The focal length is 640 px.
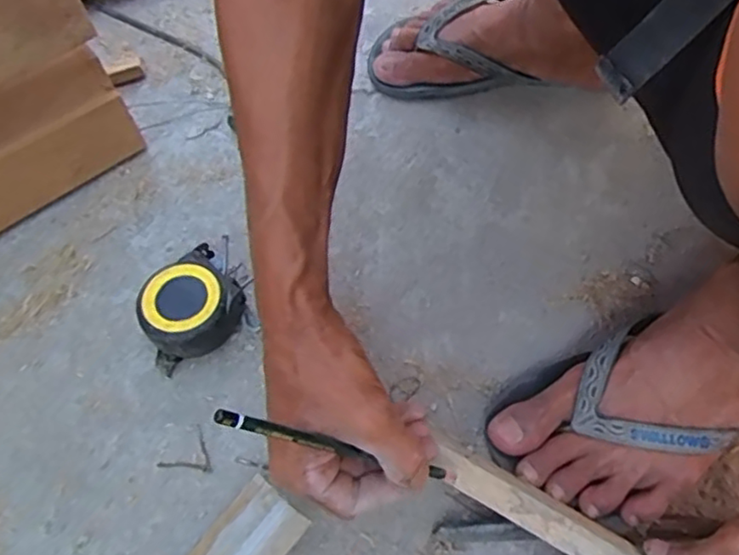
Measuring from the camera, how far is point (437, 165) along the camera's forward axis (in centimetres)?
58.2

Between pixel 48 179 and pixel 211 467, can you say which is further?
pixel 48 179

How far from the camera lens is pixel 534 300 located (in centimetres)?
51.2

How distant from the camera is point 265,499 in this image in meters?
0.418

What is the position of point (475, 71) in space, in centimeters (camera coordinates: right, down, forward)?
(9.7, -18.8, 57.8)

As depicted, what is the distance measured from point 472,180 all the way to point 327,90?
0.252 metres

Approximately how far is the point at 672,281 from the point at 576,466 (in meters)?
0.188

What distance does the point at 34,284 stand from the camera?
536 millimetres

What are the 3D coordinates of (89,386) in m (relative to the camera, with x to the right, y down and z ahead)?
(-0.212, 0.083, 0.498)

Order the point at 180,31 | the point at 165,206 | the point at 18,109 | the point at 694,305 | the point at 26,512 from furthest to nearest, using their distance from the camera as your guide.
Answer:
the point at 180,31
the point at 165,206
the point at 18,109
the point at 26,512
the point at 694,305

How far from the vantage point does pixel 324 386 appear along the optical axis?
0.357 m

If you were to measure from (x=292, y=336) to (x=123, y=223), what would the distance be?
27.5 centimetres

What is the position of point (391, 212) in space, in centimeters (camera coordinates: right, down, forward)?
(2.0, -5.7, 56.0)

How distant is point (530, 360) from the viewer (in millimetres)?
489

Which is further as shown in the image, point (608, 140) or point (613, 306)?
point (608, 140)

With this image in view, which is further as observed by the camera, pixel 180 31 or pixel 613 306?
pixel 180 31

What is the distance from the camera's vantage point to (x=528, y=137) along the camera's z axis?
0.588 m

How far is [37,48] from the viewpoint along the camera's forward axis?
457mm

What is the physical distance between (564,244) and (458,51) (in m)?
0.200

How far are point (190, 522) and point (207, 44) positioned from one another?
1.508 ft

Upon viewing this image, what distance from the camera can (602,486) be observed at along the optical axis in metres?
0.415

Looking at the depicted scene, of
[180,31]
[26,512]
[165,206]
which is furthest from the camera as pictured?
[180,31]

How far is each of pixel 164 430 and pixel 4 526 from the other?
0.118 metres
